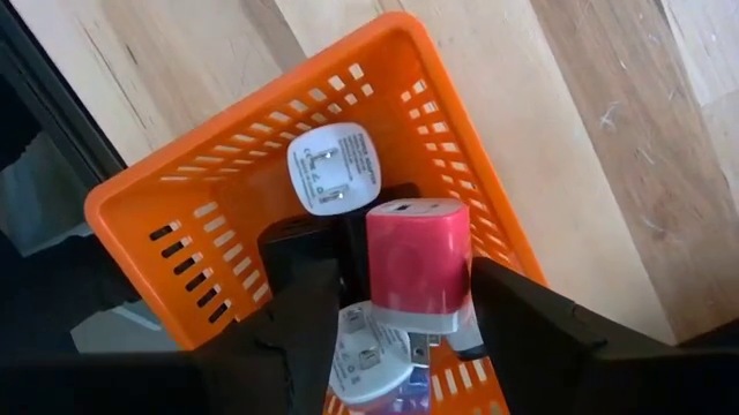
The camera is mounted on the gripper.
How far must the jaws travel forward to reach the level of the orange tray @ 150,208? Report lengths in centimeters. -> That'd be 2.5 centimeters.
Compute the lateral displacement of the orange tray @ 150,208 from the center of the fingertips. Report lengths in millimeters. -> Around 90 millimeters to the left.
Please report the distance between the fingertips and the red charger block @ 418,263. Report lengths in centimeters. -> approx 1.0 centimeters
